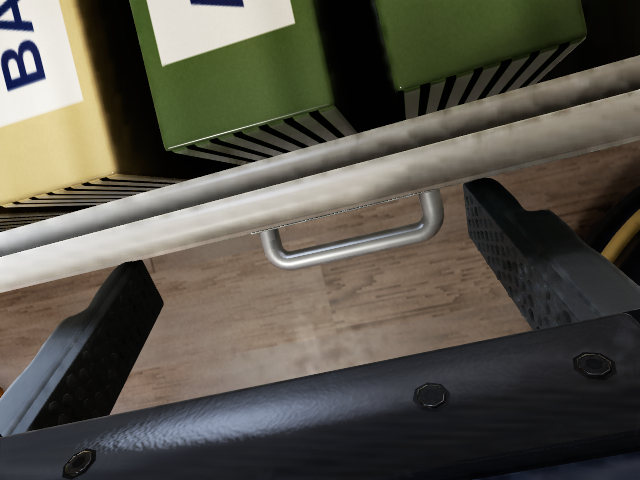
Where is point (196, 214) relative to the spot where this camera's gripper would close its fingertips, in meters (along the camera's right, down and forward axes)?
(-0.021, -0.008, -0.061)

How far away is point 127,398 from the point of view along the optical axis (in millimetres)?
903

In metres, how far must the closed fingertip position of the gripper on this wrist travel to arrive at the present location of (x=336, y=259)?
0.106

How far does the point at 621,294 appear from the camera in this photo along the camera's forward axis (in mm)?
84

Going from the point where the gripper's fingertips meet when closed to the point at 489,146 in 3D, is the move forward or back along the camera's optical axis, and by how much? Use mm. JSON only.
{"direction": "back", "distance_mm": 74}

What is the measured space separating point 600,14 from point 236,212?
0.239 meters

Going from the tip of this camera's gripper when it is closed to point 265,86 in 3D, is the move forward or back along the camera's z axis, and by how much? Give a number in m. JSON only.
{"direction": "back", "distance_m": 0.035}

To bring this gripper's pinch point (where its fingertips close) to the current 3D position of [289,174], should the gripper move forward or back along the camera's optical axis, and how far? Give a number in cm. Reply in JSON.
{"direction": "back", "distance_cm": 4.4}

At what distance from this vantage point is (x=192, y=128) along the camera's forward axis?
0.414ft

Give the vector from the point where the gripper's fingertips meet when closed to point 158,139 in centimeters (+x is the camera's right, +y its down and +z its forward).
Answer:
(-5.1, -3.8, 0.2)

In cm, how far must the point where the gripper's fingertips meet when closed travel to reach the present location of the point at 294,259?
10.8

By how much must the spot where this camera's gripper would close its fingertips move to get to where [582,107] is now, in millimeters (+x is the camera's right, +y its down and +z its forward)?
(52, -26, -76)

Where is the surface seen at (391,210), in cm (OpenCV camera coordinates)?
(12.1, -5.0, 76.5)

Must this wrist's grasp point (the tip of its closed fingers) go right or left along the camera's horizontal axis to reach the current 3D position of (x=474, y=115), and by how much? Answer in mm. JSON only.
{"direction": "right", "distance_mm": 40}

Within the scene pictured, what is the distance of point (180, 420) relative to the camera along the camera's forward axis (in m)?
0.067

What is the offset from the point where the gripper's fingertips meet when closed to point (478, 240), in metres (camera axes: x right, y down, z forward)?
(0.055, -0.002, -0.014)

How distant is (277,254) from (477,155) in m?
0.192

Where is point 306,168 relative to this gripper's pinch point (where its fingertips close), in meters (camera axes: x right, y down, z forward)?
(0.002, -0.020, -0.045)

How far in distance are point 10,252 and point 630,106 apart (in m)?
0.155

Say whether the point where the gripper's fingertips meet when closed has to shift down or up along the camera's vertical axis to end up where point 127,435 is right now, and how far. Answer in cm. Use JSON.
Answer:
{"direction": "down", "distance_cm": 2.7}
